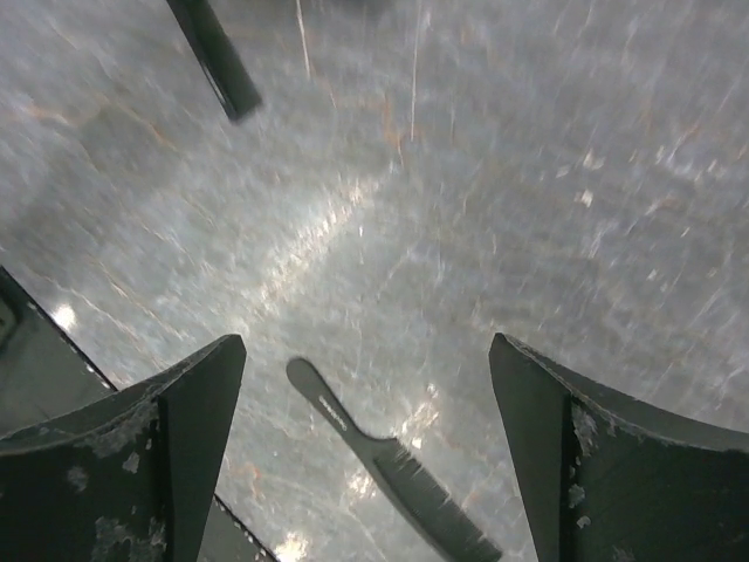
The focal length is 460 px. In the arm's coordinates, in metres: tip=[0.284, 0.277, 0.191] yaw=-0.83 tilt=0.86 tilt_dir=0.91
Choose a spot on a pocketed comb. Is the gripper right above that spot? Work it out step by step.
Pocketed comb: pixel (406, 485)
Spot straight below the gripper: (417, 306)
Error right in the picture ≈ -0.009 m
Error up in the picture ≈ -0.130 m
Picture right, in the arm's axes = (cos(yaw), sin(yaw)) = (cos(-0.83), sin(-0.83)) = (0.675, -0.738)
Picture up, in the arm's axes = (-sin(yaw), cos(yaw)) = (0.738, 0.675)
Move = error right · picture right + error up · picture up = -0.009 · (0.675, -0.738) + (-0.130) · (0.738, 0.675) = (-0.102, -0.081) m
Goal = tip + move = (0.284, 0.277) + (-0.102, -0.081) = (0.182, 0.196) m
Length of the move = √((-0.102)² + (-0.081)²) = 0.130 m
Lined up (within 0.02 m)? 0.130 ≥ 0.02, so no
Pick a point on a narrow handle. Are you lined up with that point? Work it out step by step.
Narrow handle: pixel (308, 381)
Spot straight below the gripper: (417, 306)
Error right in the picture ≈ -0.082 m
Error up in the picture ≈ -0.055 m
Picture right, in the arm's axes = (cos(yaw), sin(yaw)) = (cos(-0.83), sin(-0.83)) = (0.675, -0.738)
Picture up, in the arm's axes = (-sin(yaw), cos(yaw)) = (0.738, 0.675)
Move = error right · picture right + error up · picture up = -0.082 · (0.675, -0.738) + (-0.055) · (0.738, 0.675) = (-0.096, 0.023) m
Goal = tip + move = (0.284, 0.277) + (-0.096, 0.023) = (0.188, 0.300) m
Length of the move = √((-0.096)² + 0.023²) = 0.099 m
Lined up (within 0.02 m)? 0.099 ≥ 0.02, so no
